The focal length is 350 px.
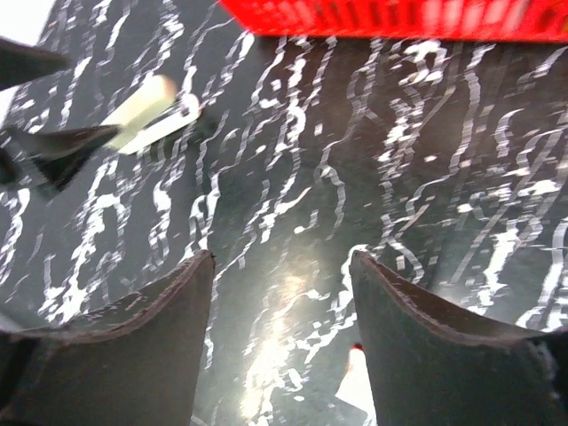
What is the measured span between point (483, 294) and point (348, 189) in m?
0.132

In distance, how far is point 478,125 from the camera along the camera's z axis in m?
0.278

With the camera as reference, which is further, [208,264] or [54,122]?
[54,122]

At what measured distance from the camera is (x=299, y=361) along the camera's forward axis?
0.962 ft

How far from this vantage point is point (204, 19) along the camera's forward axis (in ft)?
1.299

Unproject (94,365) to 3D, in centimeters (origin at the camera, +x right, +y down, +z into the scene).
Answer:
(-3.2, 2.5, 5.7)

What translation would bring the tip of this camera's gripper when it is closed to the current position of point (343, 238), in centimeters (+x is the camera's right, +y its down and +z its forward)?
(4.9, -0.1, 15.0)

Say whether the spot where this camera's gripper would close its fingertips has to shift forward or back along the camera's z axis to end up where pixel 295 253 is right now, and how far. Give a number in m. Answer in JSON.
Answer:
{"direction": "forward", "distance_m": 0.162}

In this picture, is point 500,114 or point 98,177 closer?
point 500,114

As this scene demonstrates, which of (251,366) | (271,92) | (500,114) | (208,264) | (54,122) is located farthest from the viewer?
(54,122)

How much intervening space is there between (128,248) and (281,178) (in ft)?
0.615

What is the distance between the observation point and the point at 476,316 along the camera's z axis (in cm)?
8.1

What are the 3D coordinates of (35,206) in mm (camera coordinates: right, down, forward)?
(-321, -13, 437)

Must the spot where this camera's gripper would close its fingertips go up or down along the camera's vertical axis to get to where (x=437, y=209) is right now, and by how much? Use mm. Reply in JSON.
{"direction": "up", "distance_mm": 26}

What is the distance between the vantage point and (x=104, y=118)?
422 millimetres

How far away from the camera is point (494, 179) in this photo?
267mm

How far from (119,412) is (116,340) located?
0.016m

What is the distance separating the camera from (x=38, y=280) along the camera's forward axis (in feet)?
1.354

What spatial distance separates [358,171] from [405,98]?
0.075 m

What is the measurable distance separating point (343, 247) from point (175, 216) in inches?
7.04

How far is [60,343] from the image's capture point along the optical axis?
0.162 feet

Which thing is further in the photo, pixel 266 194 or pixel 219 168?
pixel 219 168

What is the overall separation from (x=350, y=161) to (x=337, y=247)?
0.076 meters

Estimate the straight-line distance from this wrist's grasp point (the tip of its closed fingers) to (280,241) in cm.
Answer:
16.8

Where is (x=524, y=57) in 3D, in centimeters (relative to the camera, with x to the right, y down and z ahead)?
(19.0, -12.8, 27.5)

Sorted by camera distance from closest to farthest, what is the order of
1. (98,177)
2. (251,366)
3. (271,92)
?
(251,366), (271,92), (98,177)

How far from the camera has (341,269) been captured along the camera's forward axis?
29.5 cm
